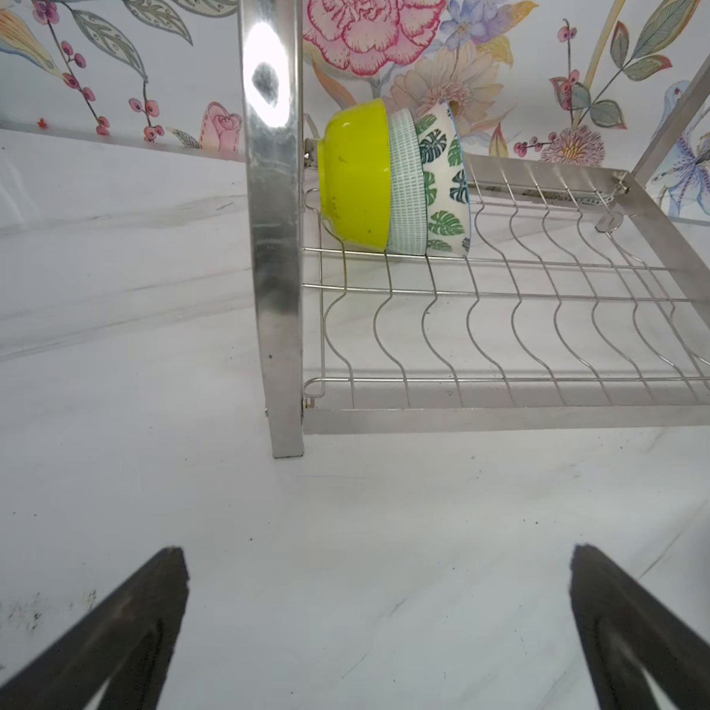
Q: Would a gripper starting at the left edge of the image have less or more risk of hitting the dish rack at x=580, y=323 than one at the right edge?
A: less
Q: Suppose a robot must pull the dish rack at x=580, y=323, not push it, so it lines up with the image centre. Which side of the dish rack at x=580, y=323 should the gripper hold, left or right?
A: left
